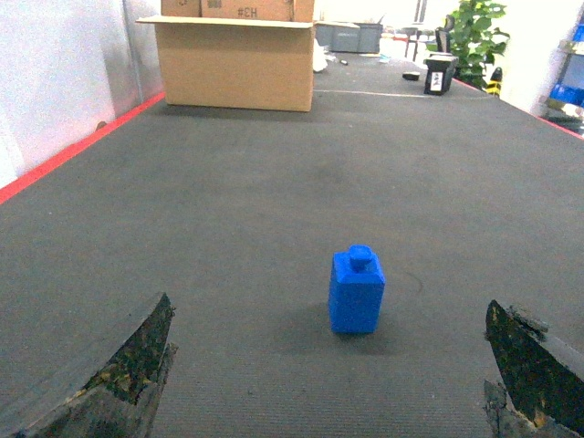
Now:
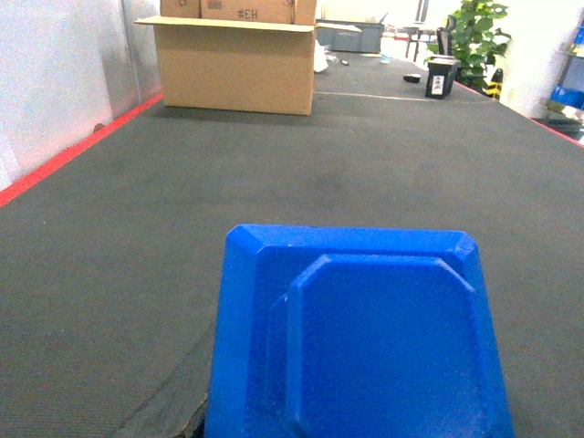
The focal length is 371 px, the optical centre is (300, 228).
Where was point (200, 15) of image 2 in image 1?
[200, 14]
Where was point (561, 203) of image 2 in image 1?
[560, 190]
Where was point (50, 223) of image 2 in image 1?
[56, 213]
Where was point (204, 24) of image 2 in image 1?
[205, 22]
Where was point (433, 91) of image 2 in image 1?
[432, 88]
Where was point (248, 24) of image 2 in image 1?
[248, 21]
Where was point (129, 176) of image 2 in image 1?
[132, 170]
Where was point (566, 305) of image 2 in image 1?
[564, 284]
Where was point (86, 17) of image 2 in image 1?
[88, 17]
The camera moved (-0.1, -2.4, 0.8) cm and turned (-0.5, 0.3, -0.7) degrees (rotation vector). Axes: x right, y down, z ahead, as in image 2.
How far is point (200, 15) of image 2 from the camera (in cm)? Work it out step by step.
In image 1: (200, 14)
Lens distortion: small
Without the rotation = (200, 14) rotated by (0.5, -0.3, 0.7) degrees = (200, 8)
Shift in y = 8 − 15 = -7 px, too small to triangulate
Depth by eye ≈ 104.8 cm
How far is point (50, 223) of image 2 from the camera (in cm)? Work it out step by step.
In image 1: (56, 213)
Lens distortion: small
Without the rotation = (56, 213) rotated by (0.5, -0.3, 0.7) degrees = (53, 207)
Shift in y = 207 − 223 = -16 px
Pixels from centre = 207 − 228 = -21 px
Depth = (focal length × move down − pixels from centre × move ahead) / shift = (371 × (-2.4) − (-21) × 0.8) / (-16) = (-890.4 − (-16.8)) / (-16) = -873.6 / (-16) = 54.6 cm
